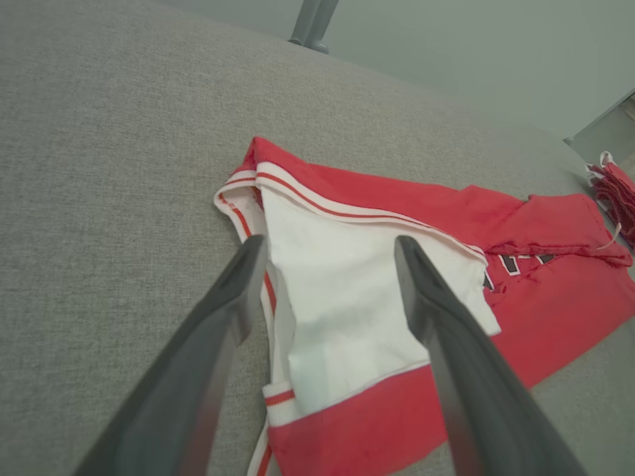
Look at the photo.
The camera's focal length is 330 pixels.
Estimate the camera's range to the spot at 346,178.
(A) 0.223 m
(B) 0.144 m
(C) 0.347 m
(A) 0.223 m
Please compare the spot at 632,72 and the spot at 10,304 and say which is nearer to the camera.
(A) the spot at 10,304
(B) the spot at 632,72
(A) the spot at 10,304
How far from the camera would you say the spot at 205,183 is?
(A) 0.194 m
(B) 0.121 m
(A) 0.194 m
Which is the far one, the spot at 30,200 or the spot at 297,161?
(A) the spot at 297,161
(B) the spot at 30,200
(A) the spot at 297,161
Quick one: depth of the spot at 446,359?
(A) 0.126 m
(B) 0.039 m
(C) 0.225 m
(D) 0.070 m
(D) 0.070 m
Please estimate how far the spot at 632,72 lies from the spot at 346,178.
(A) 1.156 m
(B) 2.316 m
(A) 1.156 m
